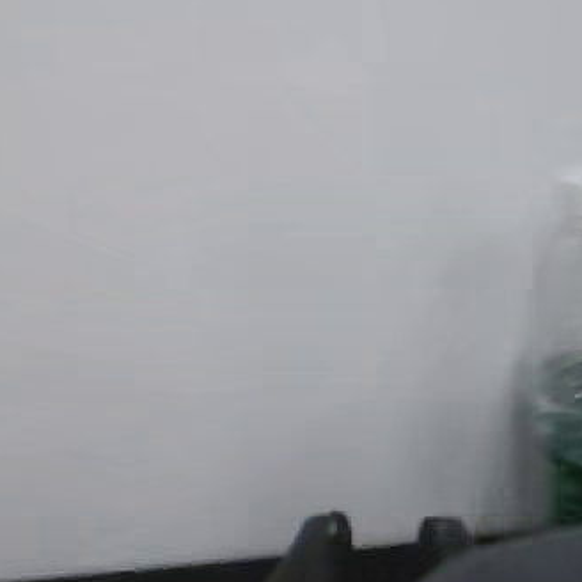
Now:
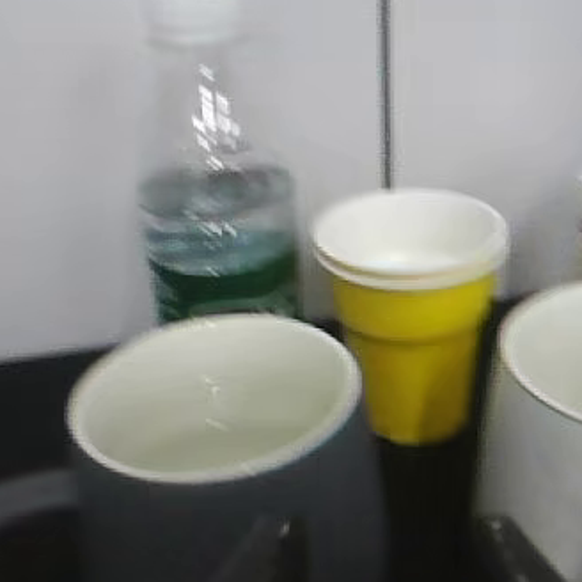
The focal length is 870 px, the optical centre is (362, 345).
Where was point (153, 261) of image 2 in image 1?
[549, 451]
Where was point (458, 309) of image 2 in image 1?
out of view
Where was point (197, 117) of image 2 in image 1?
out of view
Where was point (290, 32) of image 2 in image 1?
out of view
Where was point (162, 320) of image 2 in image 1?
[552, 514]
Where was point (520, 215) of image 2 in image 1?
out of view
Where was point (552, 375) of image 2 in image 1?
out of view
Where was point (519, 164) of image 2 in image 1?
out of view
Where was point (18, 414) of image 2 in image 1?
out of view
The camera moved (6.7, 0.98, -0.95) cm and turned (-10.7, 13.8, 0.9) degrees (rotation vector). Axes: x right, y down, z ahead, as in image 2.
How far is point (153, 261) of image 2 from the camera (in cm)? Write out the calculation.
Same point in image 1: (549, 451)
Lens distortion: small
Corrected for the turn = (549, 451) rotated by (10.7, -13.8, -0.9) degrees = (336, 285)
Shift in x = 336 - 153 = 183 px
Pixels from centre = 336 - 362 = -26 px
Depth = (focal length · move right - pixels from centre · move ahead) / shift = (870 · 6.7 - (-26) · (-0.95)) / 183 = (5829 - 24.7) / 183 = 5804.3 / 183 = 31.7 cm
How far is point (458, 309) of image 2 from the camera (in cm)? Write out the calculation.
Same point in image 1: out of view, so can't triangulate
Depth ≈ 31.0 cm
